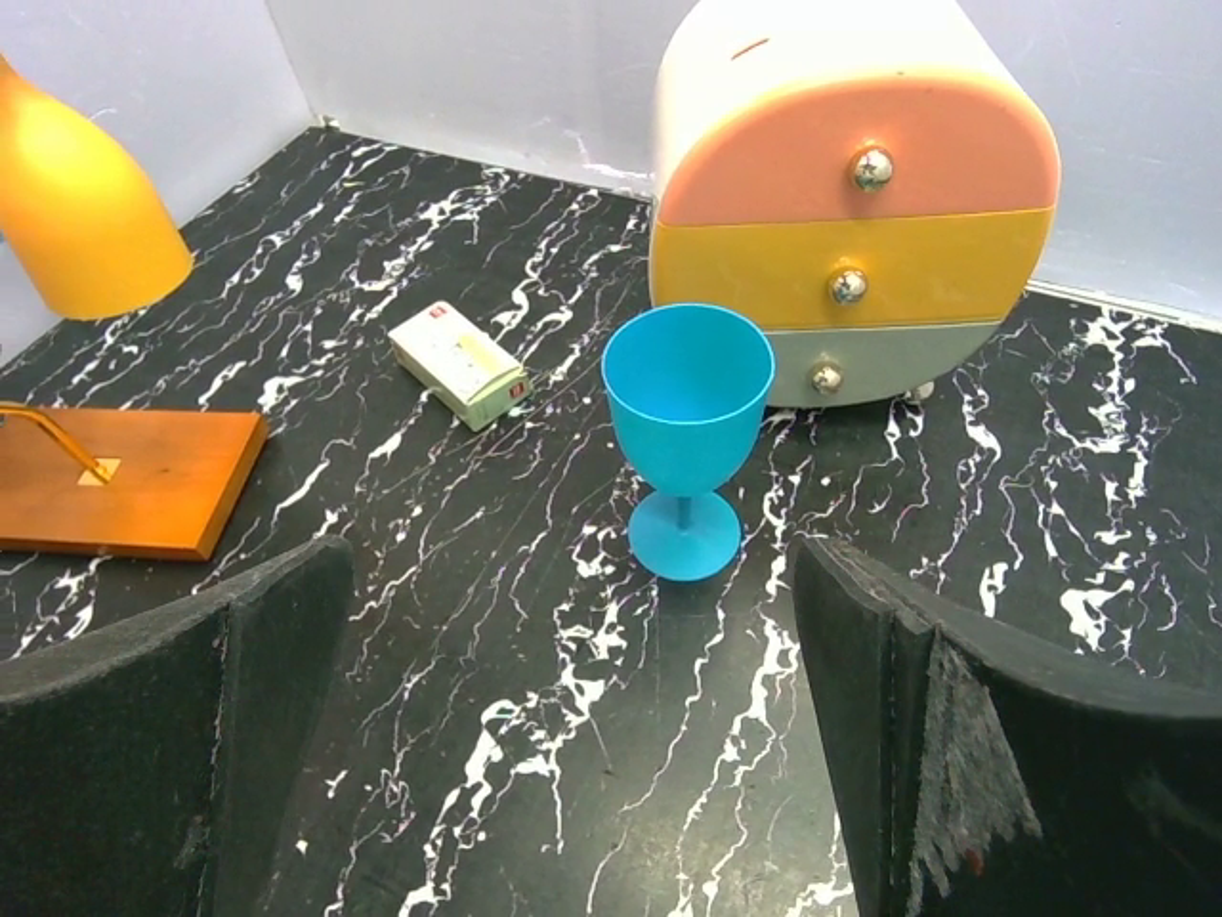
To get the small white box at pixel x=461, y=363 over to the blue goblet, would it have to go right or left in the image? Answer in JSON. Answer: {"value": "right"}
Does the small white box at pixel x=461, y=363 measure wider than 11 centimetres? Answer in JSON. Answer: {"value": false}
